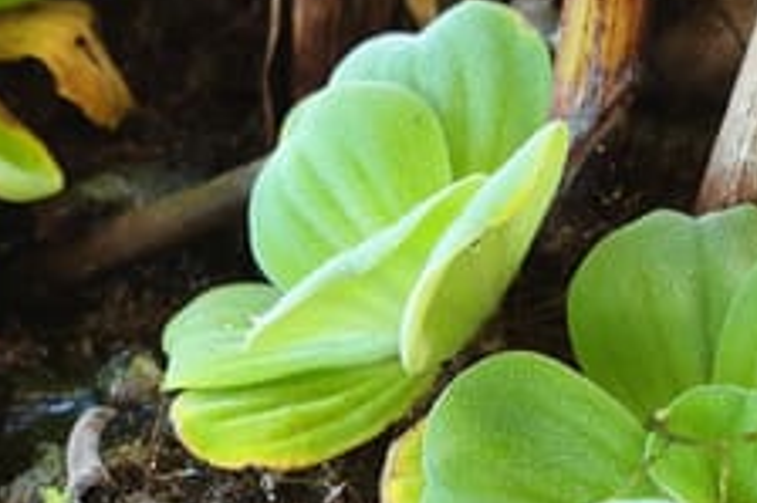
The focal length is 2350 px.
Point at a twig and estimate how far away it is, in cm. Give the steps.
Location: (157, 224)
Edge pixels: (49, 275), (261, 167)
Apparent size = √((261 − 49)² + (275 − 167)²) = 238 px
Real size ≈ 5.5 cm
Depth = focal length × real size ÷ apparent size = 2350 × 5.5 ÷ 238 = 54.3 cm
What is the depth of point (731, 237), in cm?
41.9
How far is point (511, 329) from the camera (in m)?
0.46
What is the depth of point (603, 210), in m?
0.47
